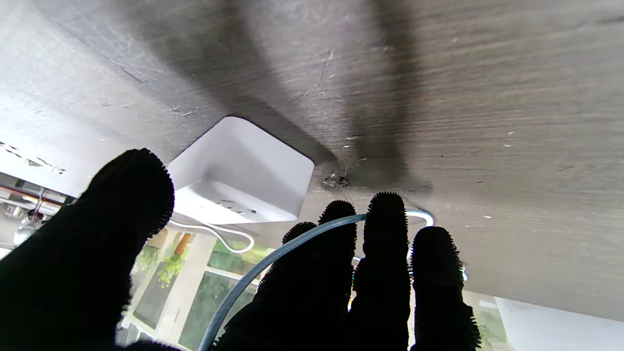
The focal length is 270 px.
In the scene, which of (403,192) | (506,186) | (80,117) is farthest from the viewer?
(80,117)

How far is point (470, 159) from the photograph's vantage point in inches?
3.70

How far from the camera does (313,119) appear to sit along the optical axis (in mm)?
98

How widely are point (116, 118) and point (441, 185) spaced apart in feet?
0.58

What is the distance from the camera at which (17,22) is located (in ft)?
0.29

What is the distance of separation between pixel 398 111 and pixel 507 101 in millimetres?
27

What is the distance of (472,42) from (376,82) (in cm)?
2.4

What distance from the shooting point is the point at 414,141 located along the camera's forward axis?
9.4 centimetres

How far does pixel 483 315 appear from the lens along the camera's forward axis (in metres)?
0.42

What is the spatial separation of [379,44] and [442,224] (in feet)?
0.46

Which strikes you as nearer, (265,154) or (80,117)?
(265,154)

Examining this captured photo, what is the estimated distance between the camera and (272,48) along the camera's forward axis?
0.07 metres

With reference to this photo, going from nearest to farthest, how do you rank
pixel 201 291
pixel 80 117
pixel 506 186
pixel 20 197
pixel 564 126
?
pixel 564 126, pixel 506 186, pixel 80 117, pixel 201 291, pixel 20 197

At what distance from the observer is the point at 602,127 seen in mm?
66

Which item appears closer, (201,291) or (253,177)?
(253,177)

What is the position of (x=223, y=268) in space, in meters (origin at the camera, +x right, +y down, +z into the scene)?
(-0.226, 0.227, 0.737)

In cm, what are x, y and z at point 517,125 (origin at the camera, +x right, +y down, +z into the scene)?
(5.9, -1.7, 7.3)

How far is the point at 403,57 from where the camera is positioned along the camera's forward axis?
6.3 centimetres

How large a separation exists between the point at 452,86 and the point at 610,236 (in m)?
0.12

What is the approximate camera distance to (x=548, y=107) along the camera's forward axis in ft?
0.21

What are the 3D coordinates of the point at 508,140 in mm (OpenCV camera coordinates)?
(61, -14, 79)

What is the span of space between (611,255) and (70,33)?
26.0 cm

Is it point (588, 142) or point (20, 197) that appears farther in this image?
point (20, 197)
